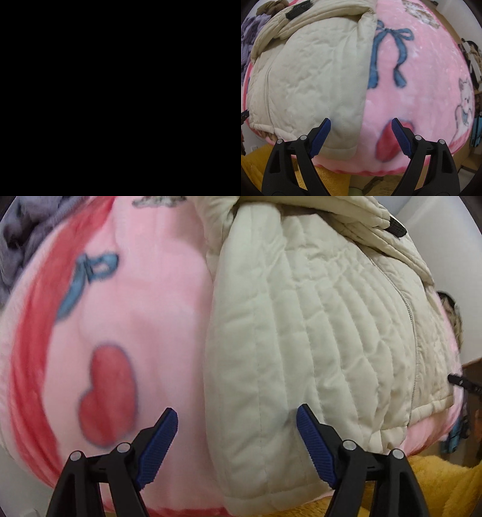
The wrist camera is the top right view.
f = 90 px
how far past the spot at [416, 138] is the spot at [428, 56], depth-wise
Report lengths in m. No need to be exact. -> 0.09m
How distant is the spot at [428, 56] from the spot at [423, 70] in m? No need to be exact. -> 0.05m
Give me the direct distance from the blanket at [421, 75] to the spot at [440, 91]. Report lengths in m. No need to be exact. -> 0.05m
As seen in the photo, which lies farther from the camera: the spot at [440, 91] or the spot at [424, 41]? -> The spot at [424, 41]
Check: the blanket at [421, 75] nearer than 0.27m to camera? -> Yes
Compare the spot at [421, 39] with the spot at [434, 89]: which one is closer to the camera? -> The spot at [434, 89]
